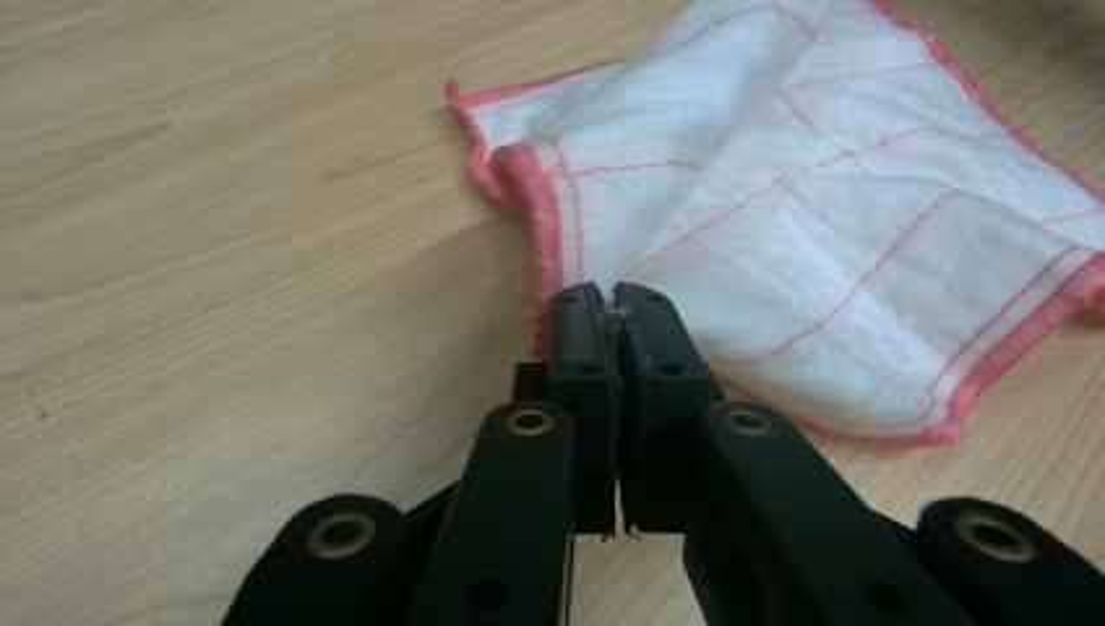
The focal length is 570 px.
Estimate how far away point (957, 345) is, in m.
0.165
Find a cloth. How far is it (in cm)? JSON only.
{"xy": [777, 170], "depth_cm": 19.6}
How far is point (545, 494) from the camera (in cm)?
6.0
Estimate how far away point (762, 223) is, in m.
0.185
